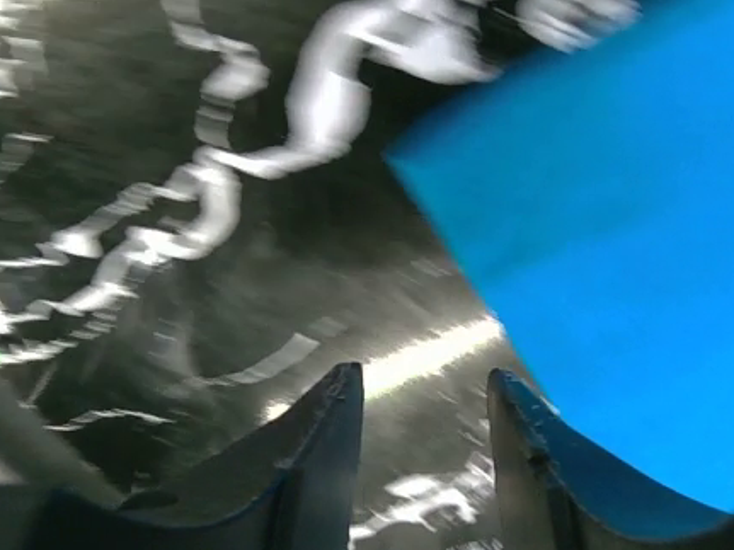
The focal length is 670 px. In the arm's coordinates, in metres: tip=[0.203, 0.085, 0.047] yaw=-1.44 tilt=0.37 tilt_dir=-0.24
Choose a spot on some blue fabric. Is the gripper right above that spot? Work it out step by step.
Blue fabric: at (709, 215)
Spot straight below the gripper: (407, 305)
Gap right in the picture ≈ 0.081 m
Gap up in the picture ≈ 0.025 m
Picture right, in the arm's axes = (cos(yaw), sin(yaw)) = (cos(-1.44), sin(-1.44)) = (0.130, -0.991)
Picture up, in the arm's axes = (-sin(yaw), cos(yaw)) = (0.991, 0.130)
Move = gap right × picture right + gap up × picture up = 0.081 × (0.130, -0.991) + 0.025 × (0.991, 0.130) = (0.035, -0.077) m
Target = tip + move = (0.203, 0.085) + (0.035, -0.077) = (0.238, 0.008) m
Length of the move = √(0.035² + (-0.077)²) = 0.085 m
Lined up (within 0.02 m)? 0.085 ≥ 0.02, so no
